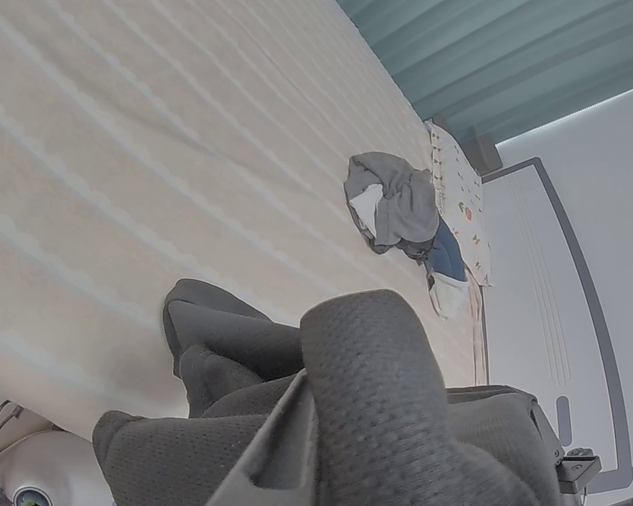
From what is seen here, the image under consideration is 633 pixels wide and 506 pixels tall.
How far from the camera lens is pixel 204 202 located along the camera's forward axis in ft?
1.183

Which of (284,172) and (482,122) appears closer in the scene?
(284,172)

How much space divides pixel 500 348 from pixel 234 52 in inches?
46.53

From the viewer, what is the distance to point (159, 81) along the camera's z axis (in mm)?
337

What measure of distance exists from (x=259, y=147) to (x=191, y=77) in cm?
14.8

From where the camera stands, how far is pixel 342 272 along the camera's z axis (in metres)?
0.537

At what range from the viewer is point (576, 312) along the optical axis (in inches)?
32.76

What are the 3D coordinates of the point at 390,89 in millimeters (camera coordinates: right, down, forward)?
(306, -672, 1119)

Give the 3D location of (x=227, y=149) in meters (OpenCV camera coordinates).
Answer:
(-0.127, -0.144, 0.404)

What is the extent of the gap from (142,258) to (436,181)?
108.6 cm

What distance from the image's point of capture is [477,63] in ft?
4.229

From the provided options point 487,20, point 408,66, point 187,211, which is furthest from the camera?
point 408,66

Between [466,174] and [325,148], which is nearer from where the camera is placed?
[325,148]

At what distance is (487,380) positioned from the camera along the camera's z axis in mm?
942

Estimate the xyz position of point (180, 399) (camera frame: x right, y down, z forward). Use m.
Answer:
(-0.137, 0.150, 0.283)

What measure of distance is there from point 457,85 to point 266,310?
167.3 centimetres

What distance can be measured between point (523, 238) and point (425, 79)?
1.005 metres

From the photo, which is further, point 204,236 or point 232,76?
point 232,76

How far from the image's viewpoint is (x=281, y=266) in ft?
1.420

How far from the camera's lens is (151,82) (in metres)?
0.328

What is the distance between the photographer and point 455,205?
100.5cm

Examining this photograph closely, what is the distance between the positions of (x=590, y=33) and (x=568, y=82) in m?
0.306

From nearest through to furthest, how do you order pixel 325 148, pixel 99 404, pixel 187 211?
1. pixel 99 404
2. pixel 187 211
3. pixel 325 148
